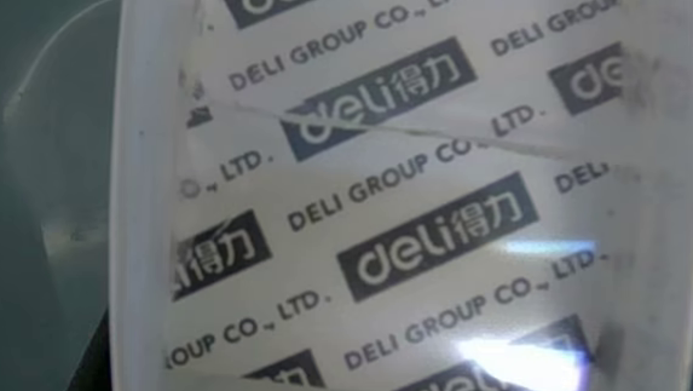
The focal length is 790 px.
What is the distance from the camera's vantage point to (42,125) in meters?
0.148

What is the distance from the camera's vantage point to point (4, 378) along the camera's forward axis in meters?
0.141

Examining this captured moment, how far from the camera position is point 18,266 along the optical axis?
145 mm

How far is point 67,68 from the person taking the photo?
0.150 metres

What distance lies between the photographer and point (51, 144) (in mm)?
149

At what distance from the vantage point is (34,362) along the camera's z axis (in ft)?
0.470

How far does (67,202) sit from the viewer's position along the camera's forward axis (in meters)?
0.149

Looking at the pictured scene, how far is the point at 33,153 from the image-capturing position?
0.148 metres

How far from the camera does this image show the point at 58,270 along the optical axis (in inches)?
5.79
